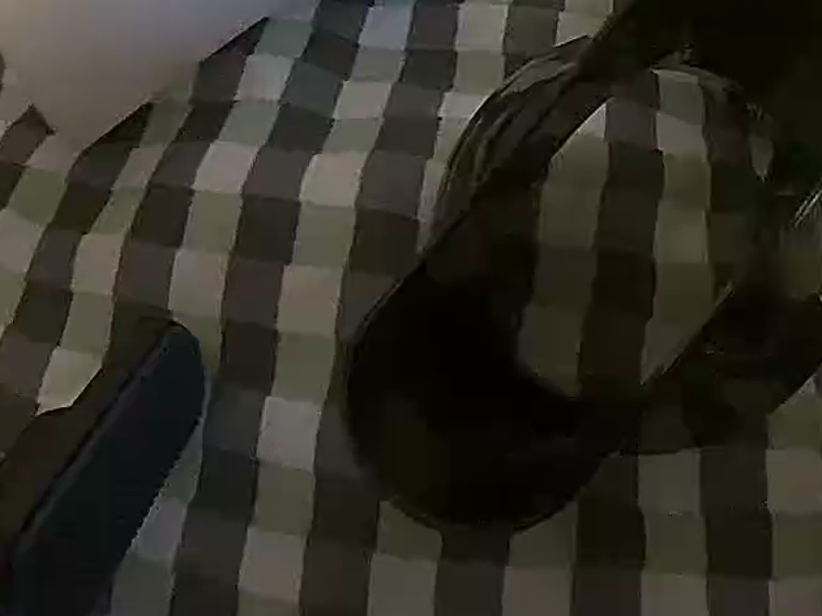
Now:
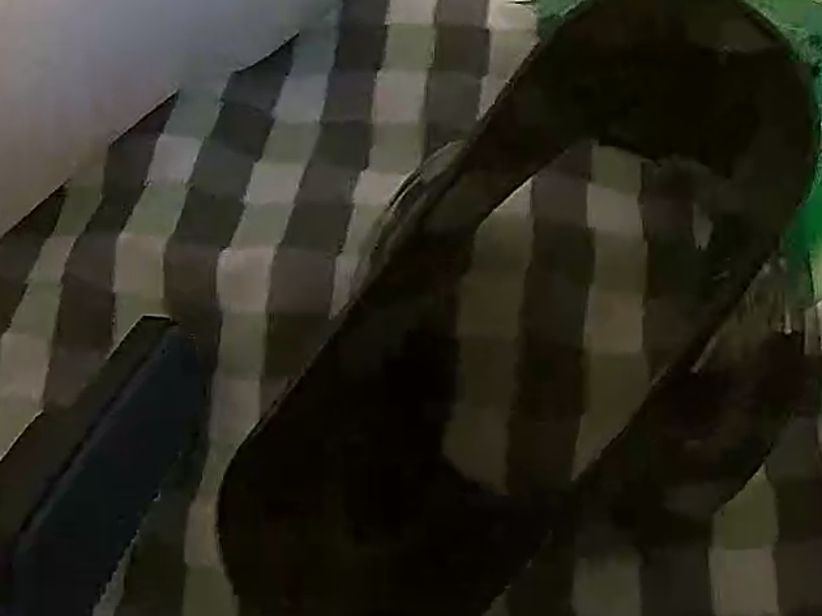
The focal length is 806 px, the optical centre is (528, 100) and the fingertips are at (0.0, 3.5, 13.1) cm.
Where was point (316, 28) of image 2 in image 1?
out of view
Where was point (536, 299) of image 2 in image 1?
[611, 212]
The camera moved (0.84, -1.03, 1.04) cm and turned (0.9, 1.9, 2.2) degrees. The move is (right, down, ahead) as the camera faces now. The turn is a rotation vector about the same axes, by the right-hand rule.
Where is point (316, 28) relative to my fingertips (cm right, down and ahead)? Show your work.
Same point in image 1: out of view, so can't triangulate
Estimated depth ≈ 14.6 cm
Right of the camera = (x - centre x) · depth / focal length = (316 - 528) · 14.6 / 806 = -3.8 cm
Down from the camera = (y - centre y) · depth / focal length = (28 - 100) · 14.6 / 806 = -1.3 cm
Offset = (right, down, depth) - fingertips = (-3.8, -1.3, 14.6) - (0.0, 3.5, 13.1) = (-3.8, -4.8, 1.5) cm
Is that point where the fingertips would close? no
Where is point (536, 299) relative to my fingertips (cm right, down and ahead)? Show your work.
Same point in image 1: (611, 212)
Lens distortion: small
With the camera's turn undone = (611, 212) rotated by (-0.9, -1.9, -2.2) degrees = (589, 222)
Parallax in y = 222 - 299 = -77 px
Pixels from centre = 222 - 100 = 122 px
Depth = (focal length · move down - pixels from centre · move ahead) / parallax = (806 · (-1.03) - 122 · 1.04) / (-77) = (-830.18 - 126.88) / (-77) = -957.06 / (-77) = 12.4 cm
Right of the camera = (x - centre x) · depth / focal length = (536 - 528) · 12.4 / 806 = 0.1 cm
Down from the camera = (y - centre y) · depth / focal length = (299 - 100) · 12.4 / 806 = 3.1 cm
Offset = (right, down, depth) - fingertips = (0.1, 3.1, 12.4) - (0.0, 3.5, 13.1) = (0.1, -0.4, -0.7) cm
Is that point where the fingertips would close? yes
